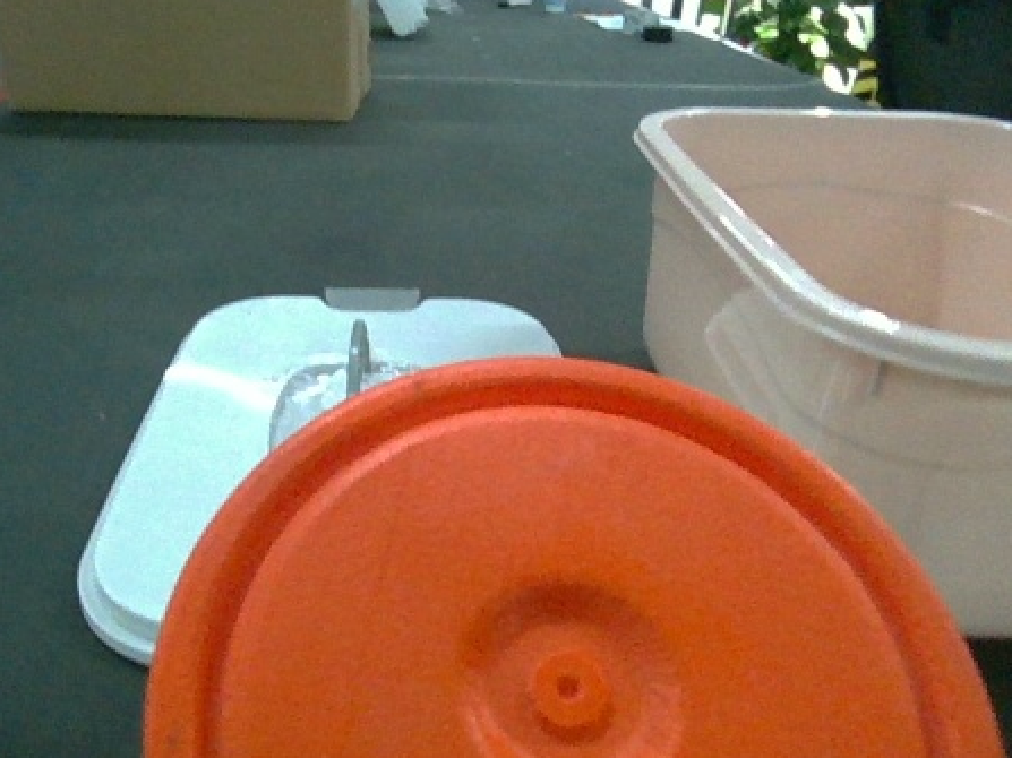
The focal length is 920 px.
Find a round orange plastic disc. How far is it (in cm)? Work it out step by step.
Pixel: (546, 670)
Edges: (155, 662), (970, 662)
Size in pixels = 970 - 155 = 815 px
Actual size ≈ 5.7 cm
Depth = focal length * actual size / size in pixels = 920 * 5.7 / 815 = 6.4 cm
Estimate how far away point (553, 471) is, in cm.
6.5
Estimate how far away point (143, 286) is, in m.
0.701
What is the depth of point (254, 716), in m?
0.064
